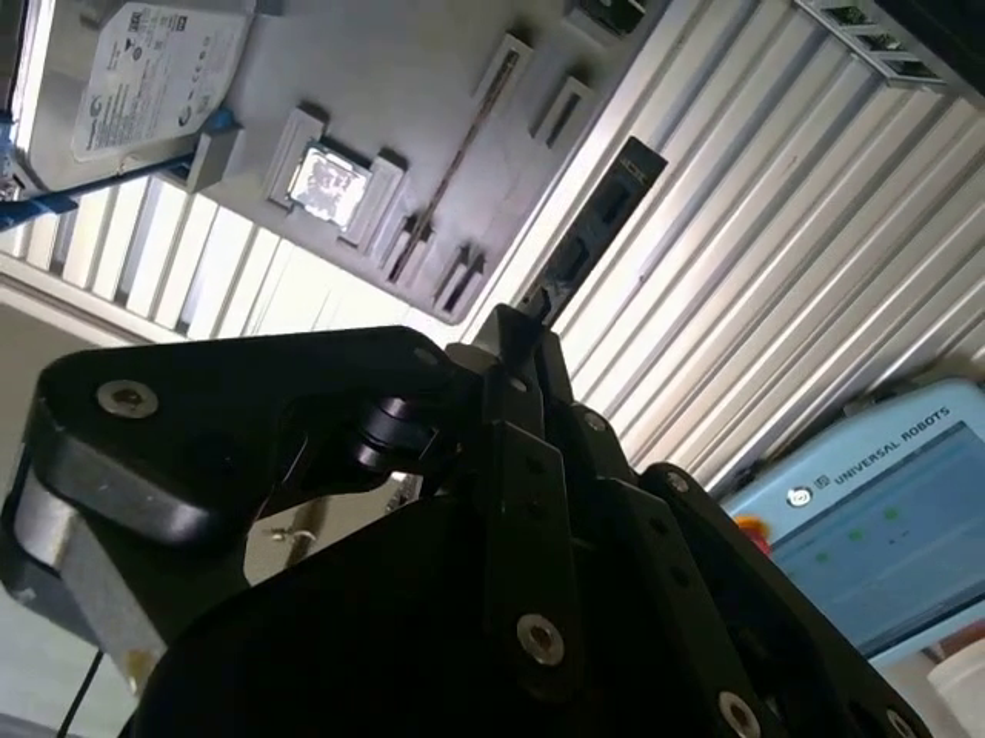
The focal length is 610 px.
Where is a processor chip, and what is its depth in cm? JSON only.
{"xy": [330, 183], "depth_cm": 32.7}
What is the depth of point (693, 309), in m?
0.38
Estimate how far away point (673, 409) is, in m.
0.42
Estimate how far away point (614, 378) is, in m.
0.41
